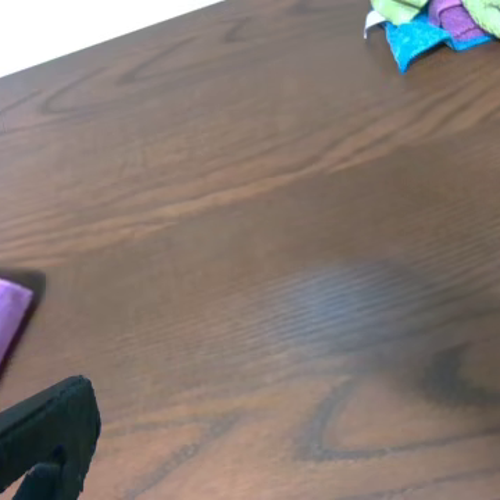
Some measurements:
Compute the lateral displacement of the blue cloth at pixel (x=413, y=36) from the center of the fingertips. In inches, please. No need to be exact. Don't use digits. Right four inches.
Tell me the along-axis distance from the gripper's tips to the blue cloth at pixel (x=413, y=36). In inches, please. No need to be exact. Don't use digits. Seventeen inches.
